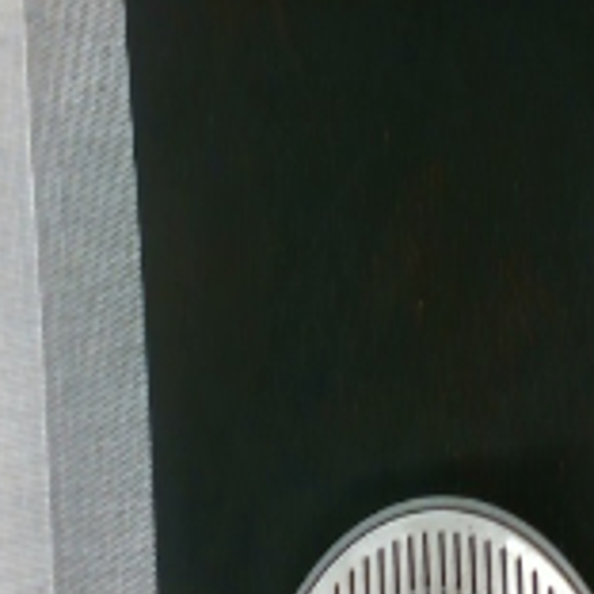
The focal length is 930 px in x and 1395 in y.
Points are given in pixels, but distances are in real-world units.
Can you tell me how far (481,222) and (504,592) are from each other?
9.8cm

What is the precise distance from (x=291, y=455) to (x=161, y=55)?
12.3 centimetres

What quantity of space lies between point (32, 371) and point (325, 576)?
133 mm

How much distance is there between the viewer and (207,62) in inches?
15.34

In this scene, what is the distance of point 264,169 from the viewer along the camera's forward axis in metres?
0.39

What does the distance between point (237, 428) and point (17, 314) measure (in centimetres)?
9.6

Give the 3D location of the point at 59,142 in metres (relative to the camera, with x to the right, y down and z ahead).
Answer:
(-0.098, -0.043, 0.392)

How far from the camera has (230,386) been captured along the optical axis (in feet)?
1.26

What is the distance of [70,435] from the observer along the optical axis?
1.272 feet

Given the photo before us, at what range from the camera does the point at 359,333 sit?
1.252 ft

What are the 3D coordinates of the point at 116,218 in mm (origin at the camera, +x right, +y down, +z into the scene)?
(-75, -22, 390)

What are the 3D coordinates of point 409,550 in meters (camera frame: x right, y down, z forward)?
(0.043, 0.064, 0.356)

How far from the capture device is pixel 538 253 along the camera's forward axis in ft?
1.24

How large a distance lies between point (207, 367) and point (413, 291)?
0.09 meters

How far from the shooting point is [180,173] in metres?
0.39

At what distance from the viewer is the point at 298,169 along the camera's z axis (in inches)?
15.19

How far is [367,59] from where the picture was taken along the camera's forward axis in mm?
386

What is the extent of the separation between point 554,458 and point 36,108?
0.23 metres
